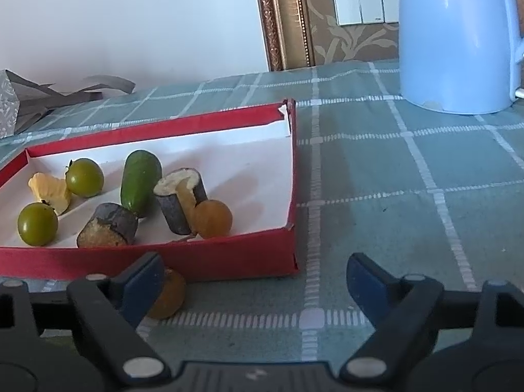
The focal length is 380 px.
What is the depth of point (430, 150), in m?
0.312
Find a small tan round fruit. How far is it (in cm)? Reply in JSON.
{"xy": [171, 300], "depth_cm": 19.2}
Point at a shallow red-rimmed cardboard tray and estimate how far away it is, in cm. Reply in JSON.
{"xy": [242, 150], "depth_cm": 35.6}
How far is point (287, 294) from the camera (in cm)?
20.2
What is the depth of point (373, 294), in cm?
10.5
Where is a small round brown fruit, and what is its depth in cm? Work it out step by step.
Pixel: (211, 217)
Opposite edges: (191, 221), (232, 215)
Size in the image = √((232 − 191)² + (221 − 215)²) = 41 px
Physical size ≈ 2.6 cm
Depth = focal length × physical size ÷ size in the image = 380 × 2.6 ÷ 41 = 24.1 cm
